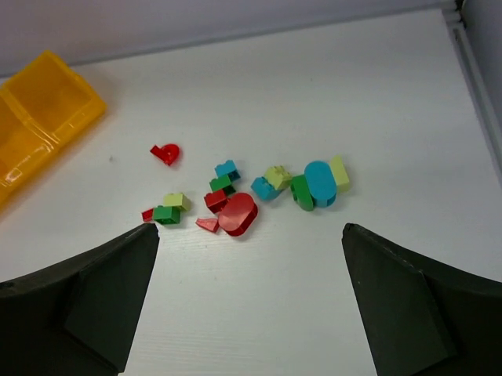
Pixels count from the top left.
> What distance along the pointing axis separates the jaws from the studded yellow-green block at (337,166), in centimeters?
23.1 centimeters.
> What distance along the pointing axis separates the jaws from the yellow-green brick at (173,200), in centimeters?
21.4 centimeters.
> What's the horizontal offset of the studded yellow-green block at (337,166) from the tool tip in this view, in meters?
Right: 0.126 meters.
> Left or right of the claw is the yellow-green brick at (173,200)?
Left.
